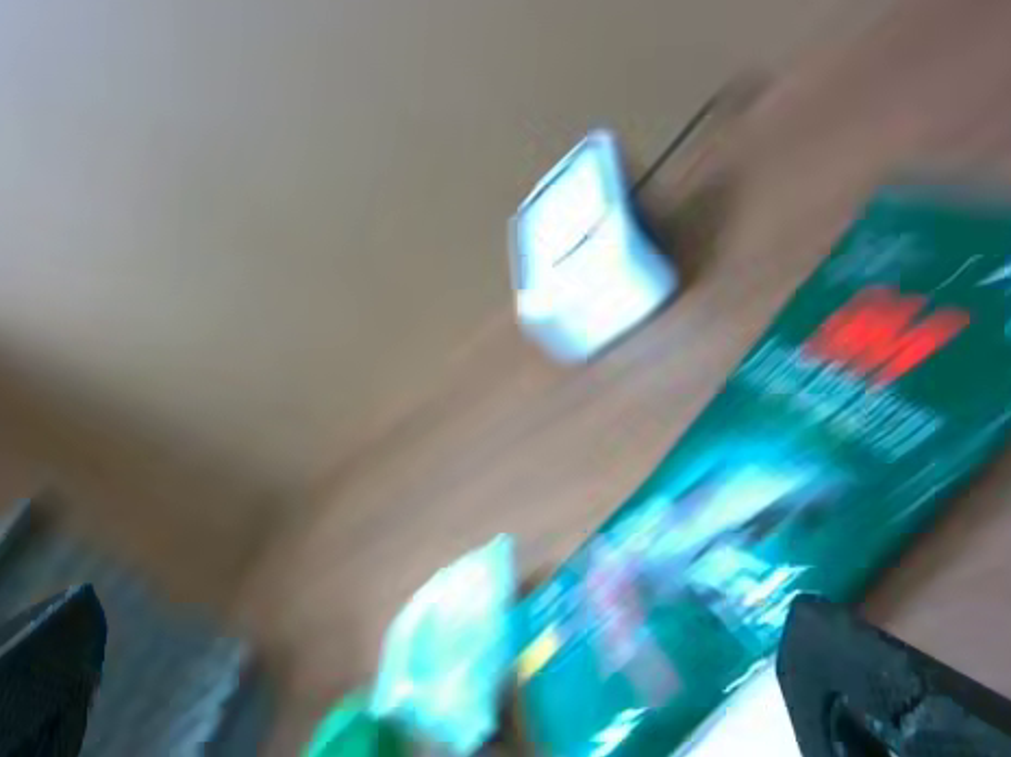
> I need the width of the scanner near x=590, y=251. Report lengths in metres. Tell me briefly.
0.105 m, roughly.
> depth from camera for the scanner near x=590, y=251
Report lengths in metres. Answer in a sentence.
It's about 0.465 m away.
